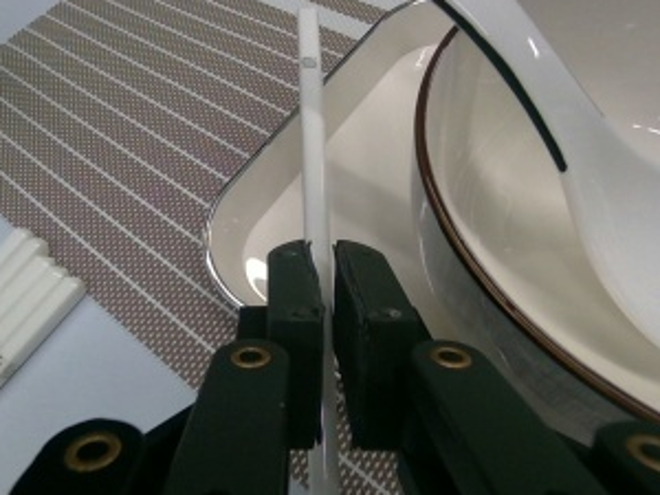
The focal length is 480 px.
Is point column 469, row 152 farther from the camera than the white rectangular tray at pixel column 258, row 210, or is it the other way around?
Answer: the white rectangular tray at pixel column 258, row 210
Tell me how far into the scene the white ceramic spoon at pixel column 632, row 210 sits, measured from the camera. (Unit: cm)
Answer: 11.9 centimetres
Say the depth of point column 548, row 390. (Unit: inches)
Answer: 2.9 inches
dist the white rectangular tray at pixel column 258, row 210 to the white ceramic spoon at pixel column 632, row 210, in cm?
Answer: 10.4 centimetres
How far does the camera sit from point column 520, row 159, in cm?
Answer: 14.5 centimetres
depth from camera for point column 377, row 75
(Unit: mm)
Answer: 190 millimetres
